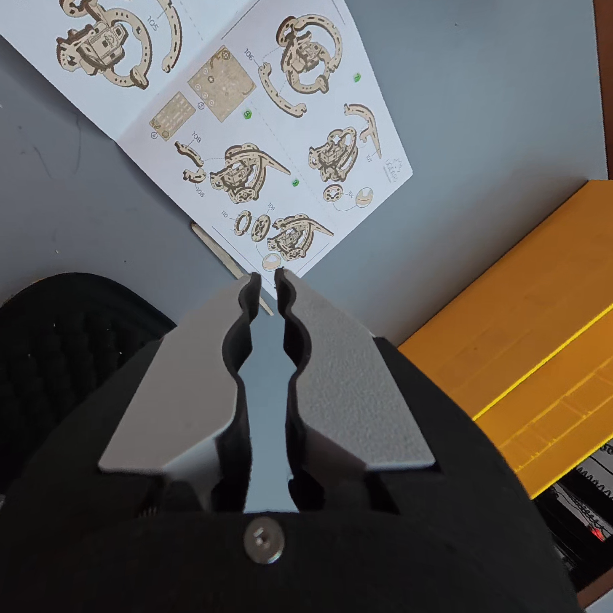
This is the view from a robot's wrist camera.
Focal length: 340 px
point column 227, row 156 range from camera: 19.5 cm
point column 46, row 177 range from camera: 17.0 cm
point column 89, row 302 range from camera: 19.3 cm
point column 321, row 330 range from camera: 10.0 cm
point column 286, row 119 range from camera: 19.9 cm
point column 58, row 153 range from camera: 16.8 cm
